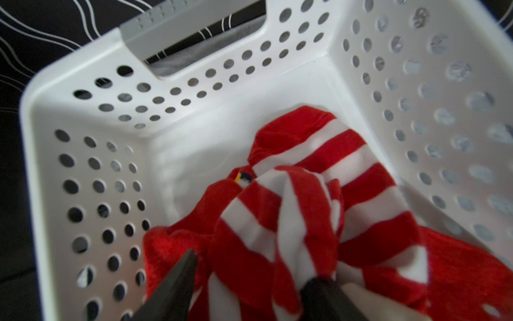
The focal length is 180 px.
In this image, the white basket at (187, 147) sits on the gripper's left.
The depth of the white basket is 164 mm.
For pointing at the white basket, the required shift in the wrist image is up.
